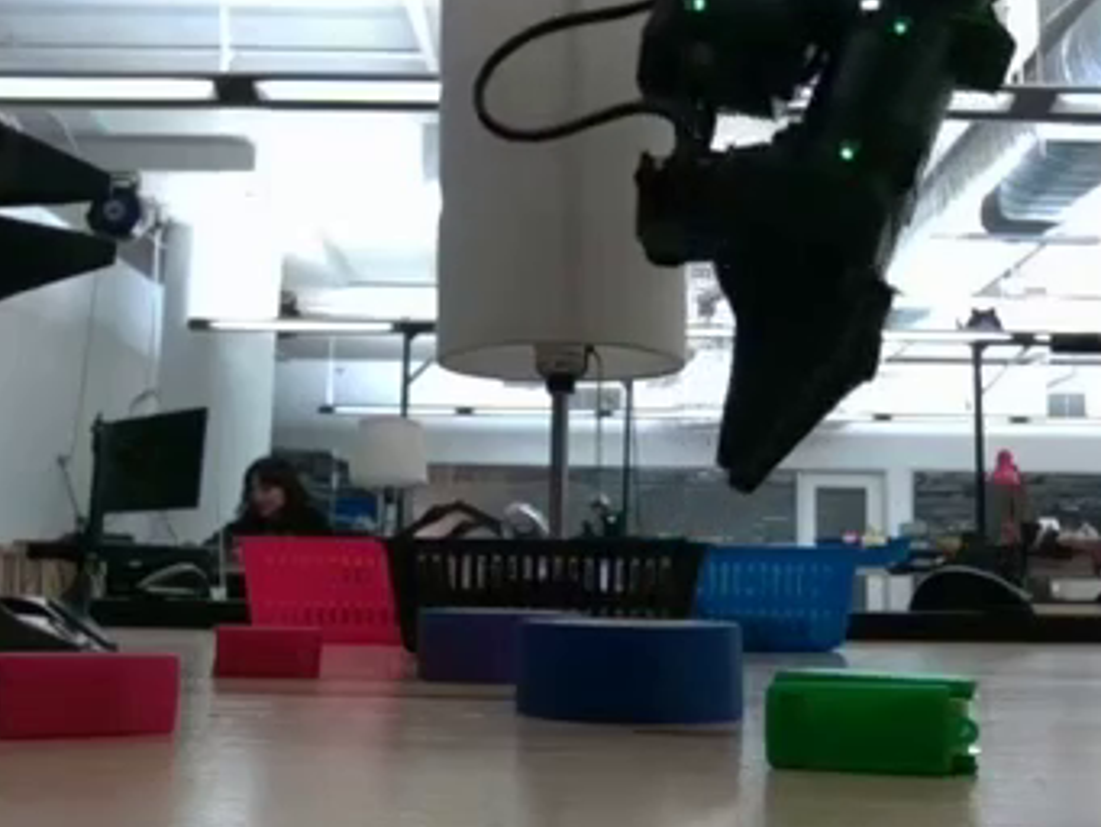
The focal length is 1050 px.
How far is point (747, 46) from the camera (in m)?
0.444
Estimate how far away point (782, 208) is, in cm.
35.6
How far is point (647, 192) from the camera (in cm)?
44.4
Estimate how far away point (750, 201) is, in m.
0.359
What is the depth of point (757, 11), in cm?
44.1
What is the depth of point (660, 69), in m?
0.464
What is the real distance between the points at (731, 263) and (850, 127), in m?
0.085
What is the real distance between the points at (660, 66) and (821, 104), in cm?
7.5
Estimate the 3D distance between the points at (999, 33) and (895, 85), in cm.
5.1
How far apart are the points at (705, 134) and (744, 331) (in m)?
0.084
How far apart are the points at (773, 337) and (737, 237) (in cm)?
6.9
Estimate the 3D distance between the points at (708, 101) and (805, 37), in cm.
4.9
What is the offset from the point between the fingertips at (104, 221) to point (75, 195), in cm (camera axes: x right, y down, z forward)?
0.2, -0.3, -3.1
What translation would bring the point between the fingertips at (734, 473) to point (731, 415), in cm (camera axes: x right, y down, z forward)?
-0.5, -2.3, -2.3
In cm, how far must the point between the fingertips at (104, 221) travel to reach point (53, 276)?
3.7
